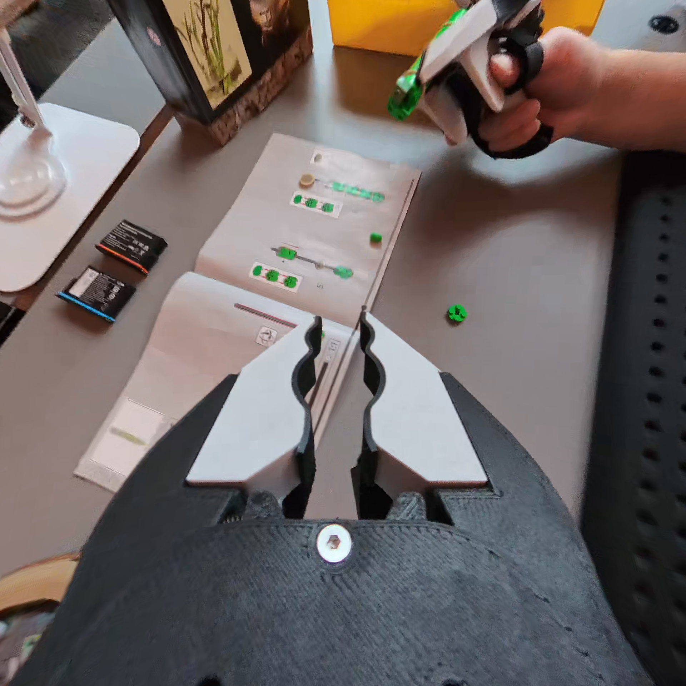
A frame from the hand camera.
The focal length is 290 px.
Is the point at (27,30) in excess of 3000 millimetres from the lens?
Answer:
no
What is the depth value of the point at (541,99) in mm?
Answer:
235
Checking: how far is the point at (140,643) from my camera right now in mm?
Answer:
40
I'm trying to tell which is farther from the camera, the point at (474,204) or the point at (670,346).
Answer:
point at (474,204)
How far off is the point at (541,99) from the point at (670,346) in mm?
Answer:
224
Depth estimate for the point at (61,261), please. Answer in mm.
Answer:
296
